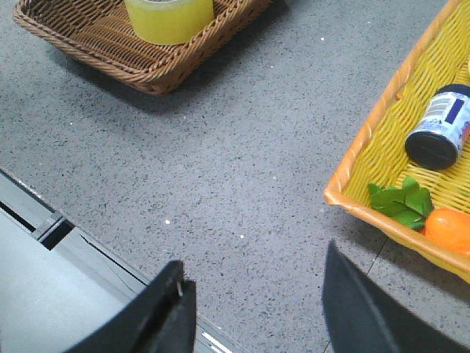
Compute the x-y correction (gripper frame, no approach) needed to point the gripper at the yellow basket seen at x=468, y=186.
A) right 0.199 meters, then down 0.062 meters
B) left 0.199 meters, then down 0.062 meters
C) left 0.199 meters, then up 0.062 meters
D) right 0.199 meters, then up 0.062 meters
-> A
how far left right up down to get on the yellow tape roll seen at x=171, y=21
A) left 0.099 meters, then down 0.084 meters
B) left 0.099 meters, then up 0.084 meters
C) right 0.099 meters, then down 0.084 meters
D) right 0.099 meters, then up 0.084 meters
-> B
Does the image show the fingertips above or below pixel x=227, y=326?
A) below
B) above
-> B
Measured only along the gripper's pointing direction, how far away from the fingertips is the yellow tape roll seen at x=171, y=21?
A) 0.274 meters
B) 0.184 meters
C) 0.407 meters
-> C
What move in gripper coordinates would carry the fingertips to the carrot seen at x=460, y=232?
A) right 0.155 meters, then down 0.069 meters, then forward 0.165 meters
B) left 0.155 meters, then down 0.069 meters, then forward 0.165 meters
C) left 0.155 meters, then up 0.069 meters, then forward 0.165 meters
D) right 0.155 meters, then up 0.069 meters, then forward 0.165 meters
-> A
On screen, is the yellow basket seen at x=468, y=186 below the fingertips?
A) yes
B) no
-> B
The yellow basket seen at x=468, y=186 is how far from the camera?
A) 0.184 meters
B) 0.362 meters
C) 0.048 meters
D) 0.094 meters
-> B
